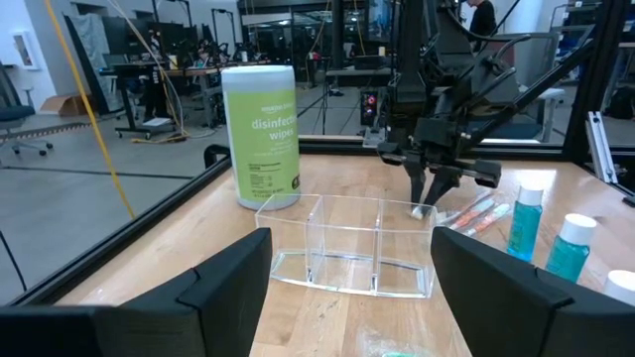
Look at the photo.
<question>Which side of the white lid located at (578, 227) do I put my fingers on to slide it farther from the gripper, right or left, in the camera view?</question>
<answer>left</answer>
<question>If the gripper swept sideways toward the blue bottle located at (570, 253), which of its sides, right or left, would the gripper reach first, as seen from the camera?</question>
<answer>left</answer>
